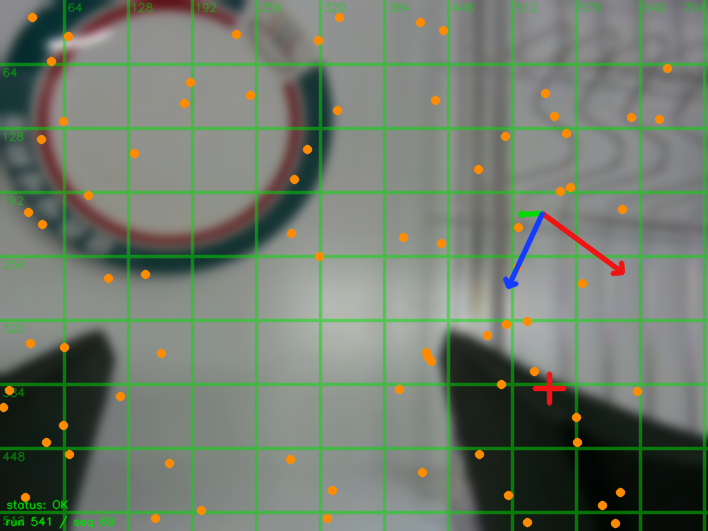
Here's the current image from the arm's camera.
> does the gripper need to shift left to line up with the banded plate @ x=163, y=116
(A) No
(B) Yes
B
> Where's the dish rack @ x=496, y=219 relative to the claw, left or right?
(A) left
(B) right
B
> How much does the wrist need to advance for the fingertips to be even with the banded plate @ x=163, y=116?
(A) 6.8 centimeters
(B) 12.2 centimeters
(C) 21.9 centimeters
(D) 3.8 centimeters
C
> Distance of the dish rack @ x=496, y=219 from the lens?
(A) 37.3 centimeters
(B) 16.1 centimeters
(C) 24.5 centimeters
A
